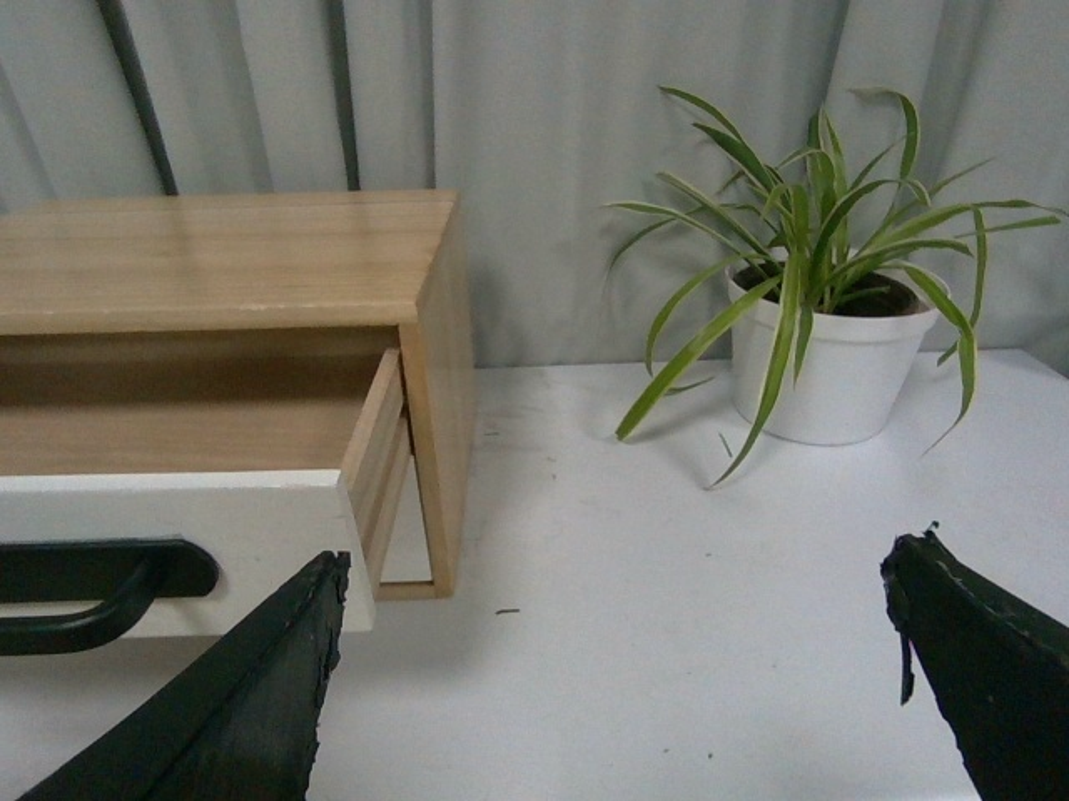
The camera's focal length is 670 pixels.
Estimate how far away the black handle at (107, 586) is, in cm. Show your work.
Actual span ≈ 3.4 cm
Edge pixels: (106, 540), (110, 639)
Span in pixels = √((110 - 106)² + (639 - 540)²) = 99 px
Distance from the camera = focal length · actual span / span in pixels = 670 · 3.4 / 99 = 23.0 cm
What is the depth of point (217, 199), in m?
0.54
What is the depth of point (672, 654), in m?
0.40
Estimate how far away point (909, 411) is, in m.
0.63
